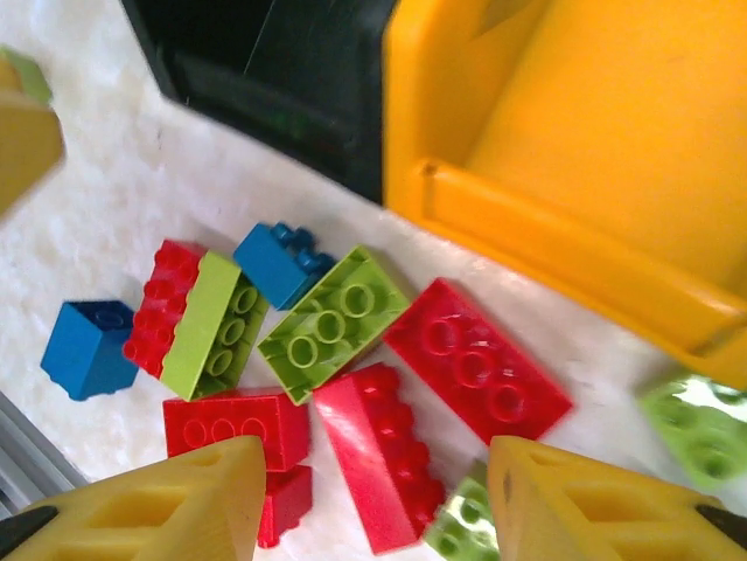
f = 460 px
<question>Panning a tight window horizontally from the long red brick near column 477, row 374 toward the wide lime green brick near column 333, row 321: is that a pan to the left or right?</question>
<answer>left</answer>
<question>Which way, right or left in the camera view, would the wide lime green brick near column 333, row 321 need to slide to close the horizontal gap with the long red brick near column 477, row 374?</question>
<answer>right</answer>
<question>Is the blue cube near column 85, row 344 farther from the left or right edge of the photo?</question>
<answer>right</answer>
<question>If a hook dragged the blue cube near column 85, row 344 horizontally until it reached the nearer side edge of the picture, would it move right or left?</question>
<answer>left</answer>
